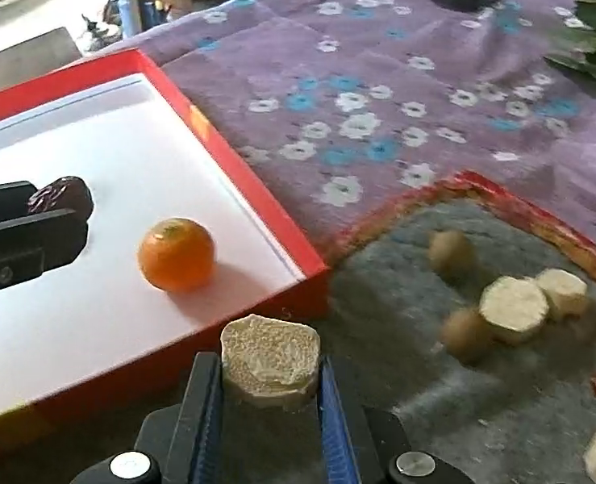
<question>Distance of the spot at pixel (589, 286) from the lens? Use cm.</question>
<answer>22.2 cm</answer>
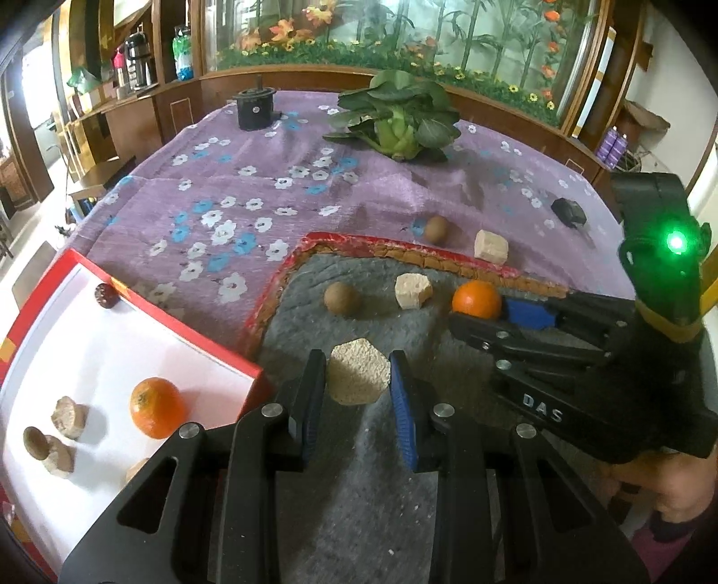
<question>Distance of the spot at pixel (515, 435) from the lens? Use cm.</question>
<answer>6.4 cm</answer>
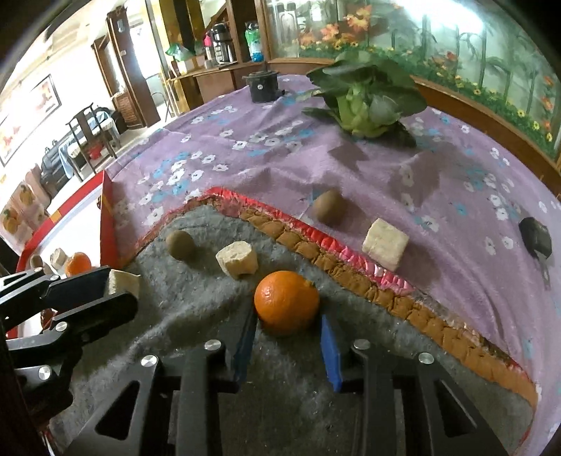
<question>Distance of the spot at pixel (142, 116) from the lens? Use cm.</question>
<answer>252.5 cm</answer>
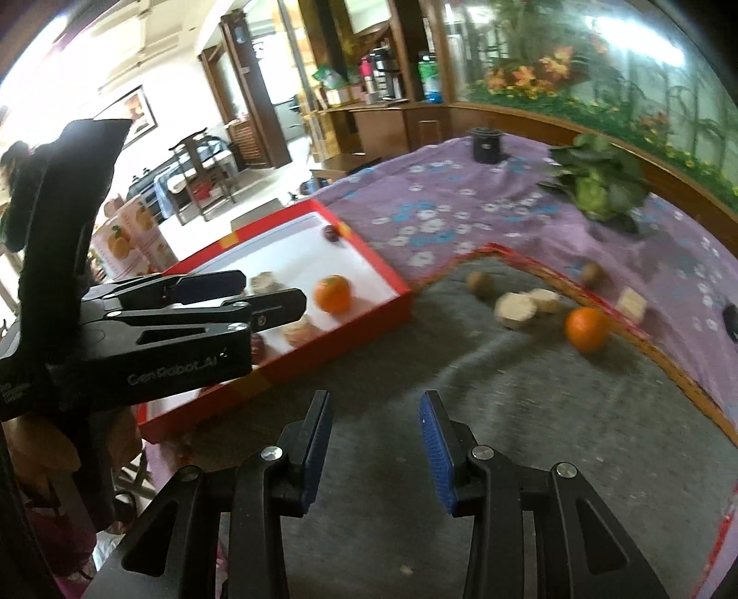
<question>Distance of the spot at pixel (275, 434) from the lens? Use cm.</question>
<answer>18.6 cm</answer>
